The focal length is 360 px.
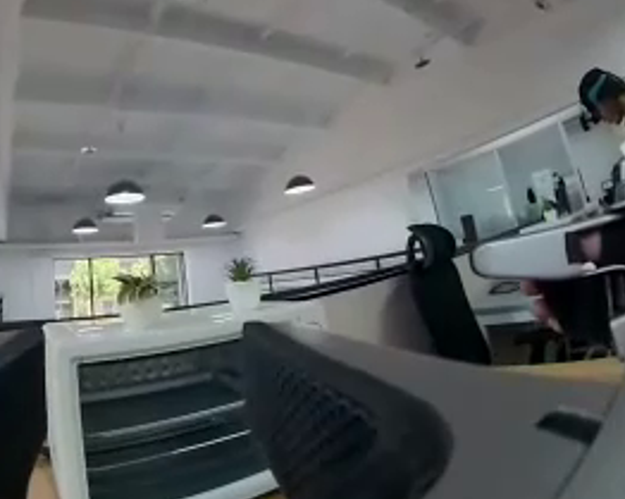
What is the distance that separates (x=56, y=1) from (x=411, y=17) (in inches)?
161.92

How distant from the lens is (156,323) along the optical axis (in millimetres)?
458

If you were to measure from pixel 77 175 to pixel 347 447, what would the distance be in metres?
5.702

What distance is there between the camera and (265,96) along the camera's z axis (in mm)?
4988

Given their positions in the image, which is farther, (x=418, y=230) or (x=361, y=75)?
(x=361, y=75)

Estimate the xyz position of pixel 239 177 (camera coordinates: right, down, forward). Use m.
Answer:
(-1.216, -1.225, 6.201)

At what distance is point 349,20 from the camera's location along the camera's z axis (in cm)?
387.0

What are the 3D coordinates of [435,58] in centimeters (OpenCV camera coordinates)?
(195.9, -259.5, 508.2)

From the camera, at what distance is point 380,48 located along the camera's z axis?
15.504 ft

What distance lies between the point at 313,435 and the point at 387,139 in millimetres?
6056

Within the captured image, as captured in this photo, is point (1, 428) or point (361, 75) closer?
point (1, 428)

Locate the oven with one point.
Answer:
[134, 366]

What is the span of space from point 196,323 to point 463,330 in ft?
3.757

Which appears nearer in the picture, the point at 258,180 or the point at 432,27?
the point at 432,27

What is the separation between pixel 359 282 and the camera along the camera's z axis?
1.231 metres

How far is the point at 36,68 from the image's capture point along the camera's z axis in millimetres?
2649

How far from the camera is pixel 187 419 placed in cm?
48.8

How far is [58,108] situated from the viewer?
332.2 centimetres
